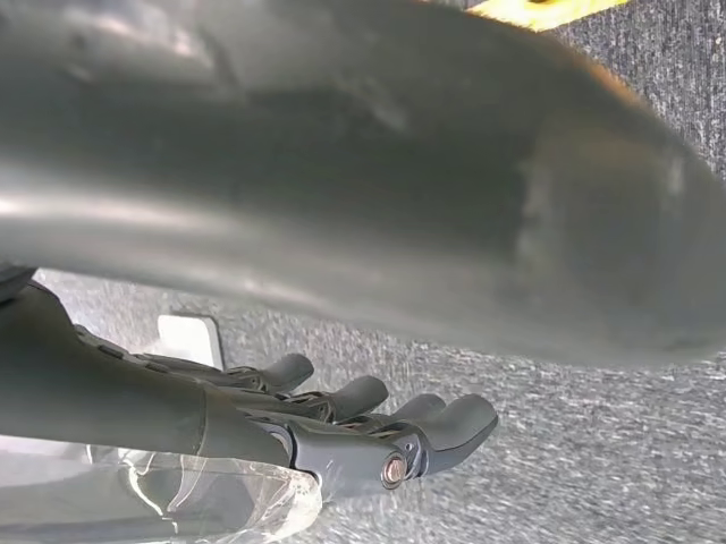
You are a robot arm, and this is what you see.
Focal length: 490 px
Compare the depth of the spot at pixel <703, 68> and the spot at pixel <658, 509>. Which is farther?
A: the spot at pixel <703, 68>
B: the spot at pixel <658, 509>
B

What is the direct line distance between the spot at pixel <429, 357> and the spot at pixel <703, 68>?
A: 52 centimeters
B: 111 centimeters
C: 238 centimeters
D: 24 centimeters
A

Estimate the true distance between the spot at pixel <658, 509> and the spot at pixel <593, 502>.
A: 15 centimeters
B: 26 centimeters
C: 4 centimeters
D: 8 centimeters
D

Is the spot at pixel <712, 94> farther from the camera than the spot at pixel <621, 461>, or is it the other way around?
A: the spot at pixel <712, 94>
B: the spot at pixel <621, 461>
B

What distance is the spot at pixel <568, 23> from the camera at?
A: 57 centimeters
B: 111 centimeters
A

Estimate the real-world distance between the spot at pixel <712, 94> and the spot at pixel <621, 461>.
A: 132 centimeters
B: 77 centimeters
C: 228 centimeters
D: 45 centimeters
D

